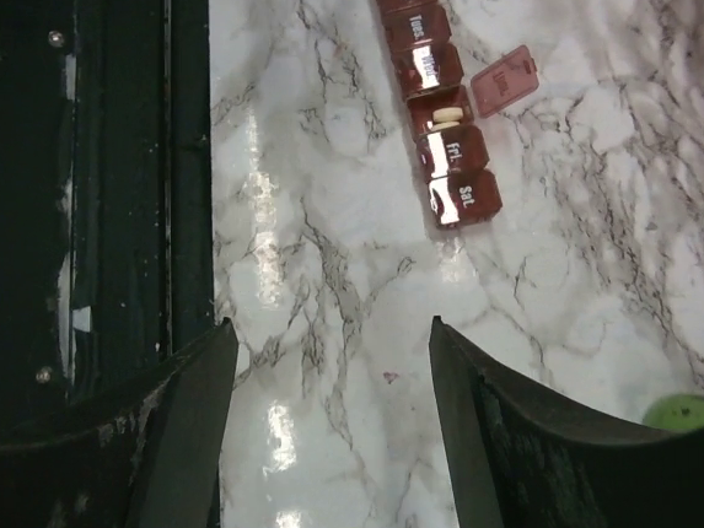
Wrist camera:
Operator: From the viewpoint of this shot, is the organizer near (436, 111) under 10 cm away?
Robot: nope
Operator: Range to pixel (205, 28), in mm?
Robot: 349
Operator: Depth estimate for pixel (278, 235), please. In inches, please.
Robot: 12.3
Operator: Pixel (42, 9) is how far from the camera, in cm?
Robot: 35.5
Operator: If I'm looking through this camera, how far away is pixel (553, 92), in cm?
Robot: 31.3
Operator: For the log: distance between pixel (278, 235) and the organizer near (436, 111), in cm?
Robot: 12.7
